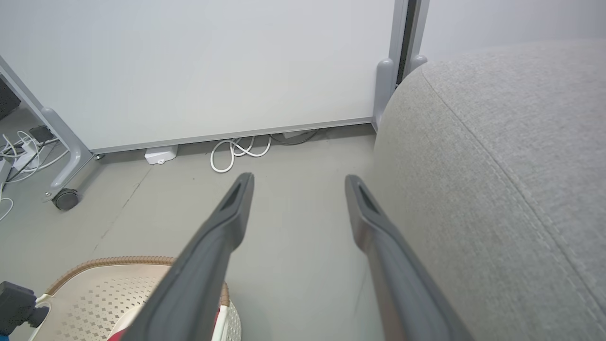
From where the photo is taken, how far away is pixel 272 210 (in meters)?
0.577

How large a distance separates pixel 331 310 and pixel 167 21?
0.680 m

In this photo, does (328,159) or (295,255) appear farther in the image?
(328,159)

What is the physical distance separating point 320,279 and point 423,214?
294 millimetres

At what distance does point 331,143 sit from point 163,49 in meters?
0.510

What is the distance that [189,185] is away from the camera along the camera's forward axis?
2.214 feet

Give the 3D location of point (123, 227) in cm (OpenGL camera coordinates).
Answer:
(-46.4, -15.4, -59.1)

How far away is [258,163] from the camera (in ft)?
2.333

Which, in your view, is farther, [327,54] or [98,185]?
[98,185]

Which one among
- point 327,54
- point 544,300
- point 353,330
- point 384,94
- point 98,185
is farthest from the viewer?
point 98,185

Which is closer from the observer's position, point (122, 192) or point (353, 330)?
point (353, 330)

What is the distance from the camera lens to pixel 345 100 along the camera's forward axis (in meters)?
0.640

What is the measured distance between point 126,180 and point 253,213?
473 millimetres

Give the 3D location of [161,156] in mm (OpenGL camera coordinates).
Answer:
(-466, 40, -765)

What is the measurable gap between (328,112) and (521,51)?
17.84 inches

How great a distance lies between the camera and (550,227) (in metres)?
0.122

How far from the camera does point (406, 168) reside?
0.260 meters

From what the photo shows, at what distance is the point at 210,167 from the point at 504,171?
71.1 cm

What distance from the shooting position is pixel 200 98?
2.056 ft

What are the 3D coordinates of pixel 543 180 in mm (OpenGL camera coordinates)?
(153, -7, -137)

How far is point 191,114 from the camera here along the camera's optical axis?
0.662m

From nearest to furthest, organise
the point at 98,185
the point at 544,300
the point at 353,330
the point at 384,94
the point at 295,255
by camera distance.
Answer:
the point at 544,300 < the point at 353,330 < the point at 295,255 < the point at 384,94 < the point at 98,185

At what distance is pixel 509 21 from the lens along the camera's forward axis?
49.8 cm
